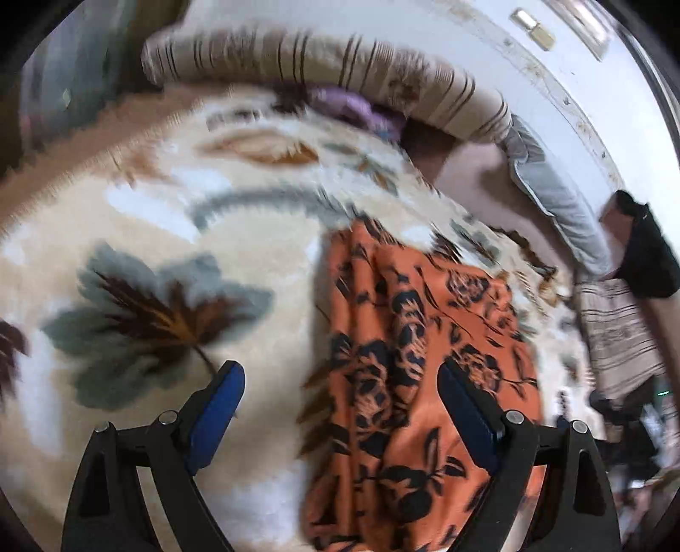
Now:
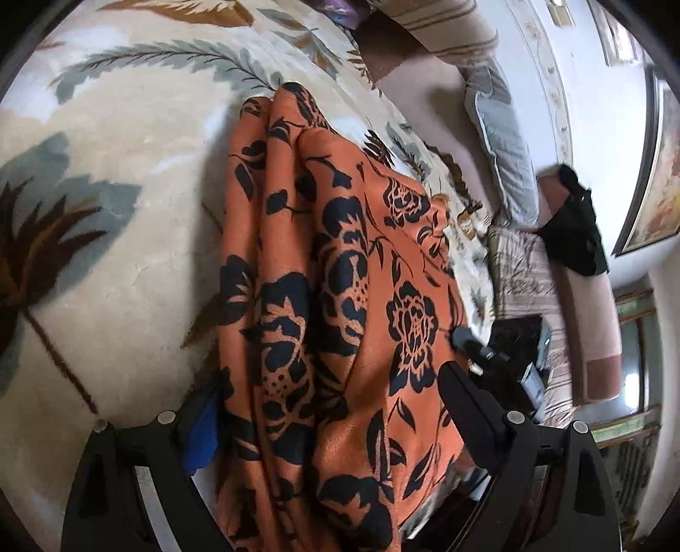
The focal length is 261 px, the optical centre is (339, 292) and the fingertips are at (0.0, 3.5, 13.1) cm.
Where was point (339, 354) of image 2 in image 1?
[405, 385]
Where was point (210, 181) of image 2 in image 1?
[319, 290]
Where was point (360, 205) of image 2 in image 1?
[417, 294]
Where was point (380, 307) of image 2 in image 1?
[439, 358]
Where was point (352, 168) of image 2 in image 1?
[410, 269]
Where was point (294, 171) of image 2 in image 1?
[373, 278]
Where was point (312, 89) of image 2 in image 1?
[378, 210]
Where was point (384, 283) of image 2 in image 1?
[442, 343]
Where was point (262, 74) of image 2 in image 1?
[338, 206]
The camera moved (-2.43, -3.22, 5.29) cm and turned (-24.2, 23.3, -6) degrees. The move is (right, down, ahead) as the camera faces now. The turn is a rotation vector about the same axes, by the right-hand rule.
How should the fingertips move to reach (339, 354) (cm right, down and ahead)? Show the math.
Same point in image 1: (405, 385)
Lens distortion: too large to triangulate
Depth by eye: about 9.4 cm
Right of the camera = (x - centre x) * depth / focal length = (339 - 339) * 9.4 / 261 = 0.0 cm
Down from the camera = (y - centre y) * depth / focal length = (354 - 292) * 9.4 / 261 = 2.2 cm
Offset = (right, down, depth) - fingertips = (0.0, 2.2, 9.4) - (0.0, 3.5, 13.1) = (0.0, -1.3, -3.7) cm
Would the fingertips close on that exact spot? no
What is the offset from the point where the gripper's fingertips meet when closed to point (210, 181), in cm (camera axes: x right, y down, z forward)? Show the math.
Same point in image 1: (319, 290)
Lens distortion: too large to triangulate
Depth by eye: about 11.4 cm
Right of the camera: about -6.6 cm
Down from the camera: about -5.7 cm
Offset = (right, down, depth) - fingertips = (-6.6, -5.7, 11.4) - (0.0, 3.5, 13.1) = (-6.6, -9.2, -1.7) cm
Would the fingertips close on that exact spot? no
